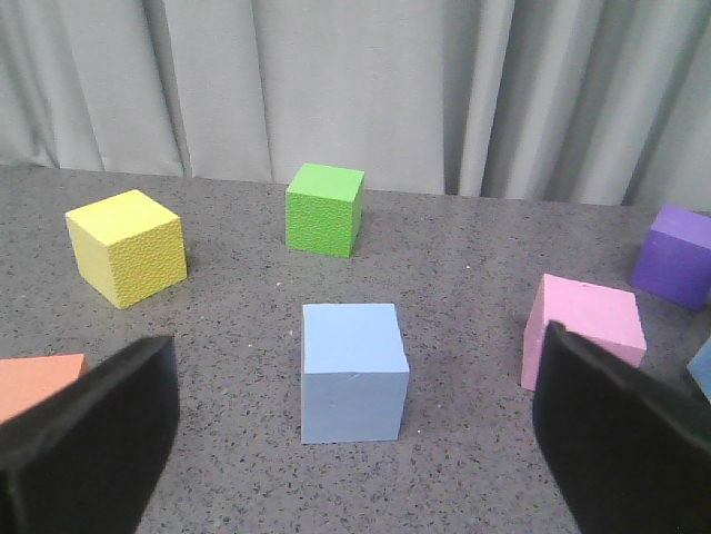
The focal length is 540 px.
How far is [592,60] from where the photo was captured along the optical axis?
0.577m

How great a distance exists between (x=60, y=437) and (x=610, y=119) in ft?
2.062

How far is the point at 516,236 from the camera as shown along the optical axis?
554mm

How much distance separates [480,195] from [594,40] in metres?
0.198

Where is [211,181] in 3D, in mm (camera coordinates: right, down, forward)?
(-160, -67, 604)

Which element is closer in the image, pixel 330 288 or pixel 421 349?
pixel 421 349

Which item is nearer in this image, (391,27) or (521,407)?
(521,407)

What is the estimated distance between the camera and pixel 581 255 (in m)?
0.532

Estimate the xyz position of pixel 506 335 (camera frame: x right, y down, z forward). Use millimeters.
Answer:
(117, 73, 428)

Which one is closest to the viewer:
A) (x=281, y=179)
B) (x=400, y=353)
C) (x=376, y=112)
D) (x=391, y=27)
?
(x=400, y=353)

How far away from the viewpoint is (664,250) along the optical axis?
1.528 feet

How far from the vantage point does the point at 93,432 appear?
0.233 feet

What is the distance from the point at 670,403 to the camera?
0.074 metres

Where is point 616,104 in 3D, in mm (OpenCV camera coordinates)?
(275, -146, 581)

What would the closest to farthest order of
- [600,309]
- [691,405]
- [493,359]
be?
[691,405] → [600,309] → [493,359]

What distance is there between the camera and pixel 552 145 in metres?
0.611

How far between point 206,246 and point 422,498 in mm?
295

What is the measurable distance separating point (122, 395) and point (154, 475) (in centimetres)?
1.9

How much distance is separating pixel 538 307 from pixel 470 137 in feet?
0.855

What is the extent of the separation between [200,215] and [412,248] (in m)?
0.214

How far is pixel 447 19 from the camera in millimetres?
529

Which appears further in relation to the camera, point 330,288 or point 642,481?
point 330,288

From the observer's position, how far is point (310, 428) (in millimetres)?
327
